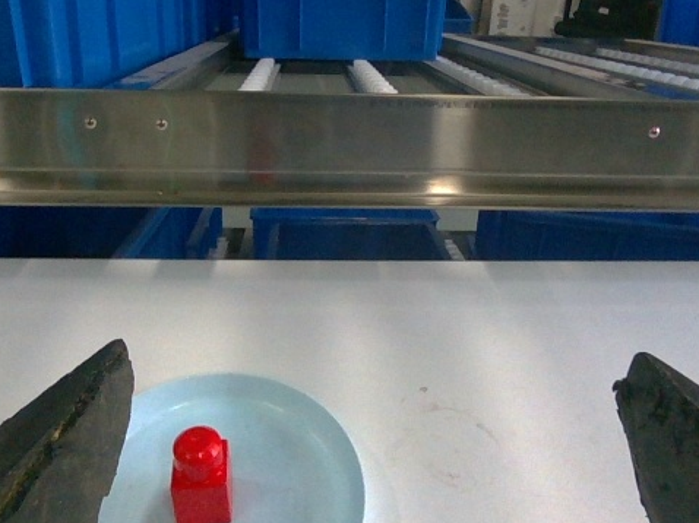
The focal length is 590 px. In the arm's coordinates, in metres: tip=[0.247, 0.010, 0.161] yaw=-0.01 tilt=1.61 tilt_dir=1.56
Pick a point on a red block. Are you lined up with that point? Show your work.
Red block: pixel (201, 476)
Going straight down, the gripper lands: below the image
Gap right in the image ≈ -0.075 m
Gap up in the image ≈ 0.133 m
Image right, in the arm's axes = (cos(yaw), sin(yaw)) = (cos(-0.01), sin(-0.01)) = (1.000, -0.010)
Image up, in the arm's axes = (-sin(yaw), cos(yaw)) = (0.010, 1.000)
Move = gap right · image right + gap up · image up = -0.075 · (1.000, -0.010) + 0.133 · (0.010, 1.000) = (-0.074, 0.134) m
Target = tip + move = (0.247, 0.010) + (-0.074, 0.134) = (0.173, 0.144) m
Distance to move = √((-0.074)² + 0.134²) = 0.153 m
Lined up (within 0.02 m)? 0.153 ≥ 0.02, so no
